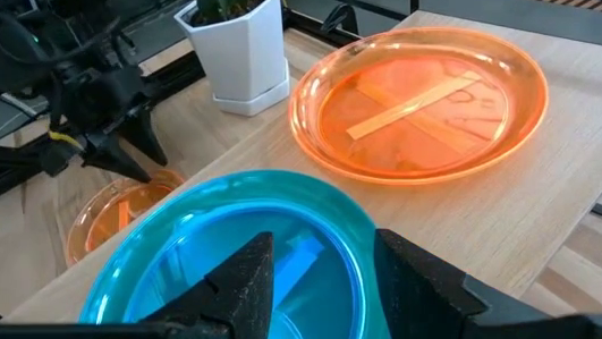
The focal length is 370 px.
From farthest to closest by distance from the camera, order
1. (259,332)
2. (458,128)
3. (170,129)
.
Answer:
(170,129) > (458,128) > (259,332)

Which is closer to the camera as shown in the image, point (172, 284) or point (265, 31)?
point (172, 284)

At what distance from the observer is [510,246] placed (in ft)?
0.573

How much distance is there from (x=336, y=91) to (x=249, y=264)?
21.7cm

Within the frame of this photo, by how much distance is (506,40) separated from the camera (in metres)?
0.275

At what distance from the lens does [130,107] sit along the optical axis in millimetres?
459

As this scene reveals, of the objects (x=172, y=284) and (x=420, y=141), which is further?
(x=420, y=141)

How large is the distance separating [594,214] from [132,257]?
1.232ft

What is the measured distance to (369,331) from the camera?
141mm

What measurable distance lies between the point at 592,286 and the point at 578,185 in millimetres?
158

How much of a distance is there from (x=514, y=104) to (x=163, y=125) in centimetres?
50.8

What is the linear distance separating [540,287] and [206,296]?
322mm

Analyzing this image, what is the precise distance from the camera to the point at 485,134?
8.49 inches

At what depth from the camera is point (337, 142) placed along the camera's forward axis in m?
0.244

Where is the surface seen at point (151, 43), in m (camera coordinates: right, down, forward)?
(-1.228, -1.030, 3.015)

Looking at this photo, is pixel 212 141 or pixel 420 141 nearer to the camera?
pixel 420 141

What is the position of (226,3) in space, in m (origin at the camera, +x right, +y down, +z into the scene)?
(-0.094, -0.207, 0.465)

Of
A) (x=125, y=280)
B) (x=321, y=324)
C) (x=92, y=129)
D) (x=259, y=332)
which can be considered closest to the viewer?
(x=259, y=332)

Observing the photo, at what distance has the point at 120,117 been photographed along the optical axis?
440 mm

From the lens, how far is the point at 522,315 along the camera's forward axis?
0.059 meters

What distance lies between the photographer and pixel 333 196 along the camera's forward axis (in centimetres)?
19.7

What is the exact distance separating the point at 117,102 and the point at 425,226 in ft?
1.178

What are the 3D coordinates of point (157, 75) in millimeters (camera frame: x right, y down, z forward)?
(-269, -175, 685)
